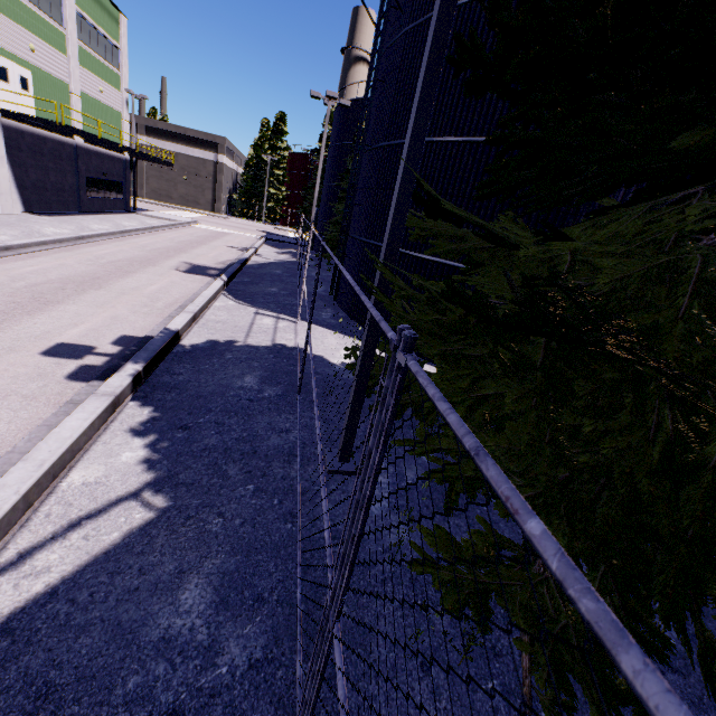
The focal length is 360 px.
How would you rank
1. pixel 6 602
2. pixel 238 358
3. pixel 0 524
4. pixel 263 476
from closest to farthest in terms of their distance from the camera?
pixel 6 602 < pixel 0 524 < pixel 263 476 < pixel 238 358

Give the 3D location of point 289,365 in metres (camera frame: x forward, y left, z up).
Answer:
(8.68, 1.67, -0.18)

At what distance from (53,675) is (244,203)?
6770cm

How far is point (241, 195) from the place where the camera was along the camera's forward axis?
61.4m

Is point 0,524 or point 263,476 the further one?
point 263,476

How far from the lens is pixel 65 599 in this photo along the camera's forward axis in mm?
3240

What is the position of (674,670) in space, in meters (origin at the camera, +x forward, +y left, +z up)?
(3.62, -3.20, -3.17)

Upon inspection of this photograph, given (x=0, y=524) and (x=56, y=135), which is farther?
(x=56, y=135)

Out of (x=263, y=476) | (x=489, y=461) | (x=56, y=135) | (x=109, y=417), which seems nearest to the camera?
(x=489, y=461)

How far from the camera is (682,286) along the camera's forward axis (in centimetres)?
302

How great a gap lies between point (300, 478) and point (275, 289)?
12.4 m

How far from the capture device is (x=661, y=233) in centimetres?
362

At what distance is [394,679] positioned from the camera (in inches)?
121

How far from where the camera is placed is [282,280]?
1862cm

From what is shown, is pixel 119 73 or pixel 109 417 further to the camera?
pixel 119 73

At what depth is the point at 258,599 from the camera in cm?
346

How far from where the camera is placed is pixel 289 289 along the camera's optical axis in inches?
656

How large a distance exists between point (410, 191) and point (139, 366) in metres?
5.84

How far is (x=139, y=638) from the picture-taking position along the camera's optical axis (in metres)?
2.97

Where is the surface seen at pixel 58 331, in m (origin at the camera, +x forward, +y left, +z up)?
(8.13, 6.80, 0.60)

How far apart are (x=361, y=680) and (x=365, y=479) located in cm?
249

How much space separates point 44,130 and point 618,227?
3112 cm

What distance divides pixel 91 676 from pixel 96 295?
35.8 ft
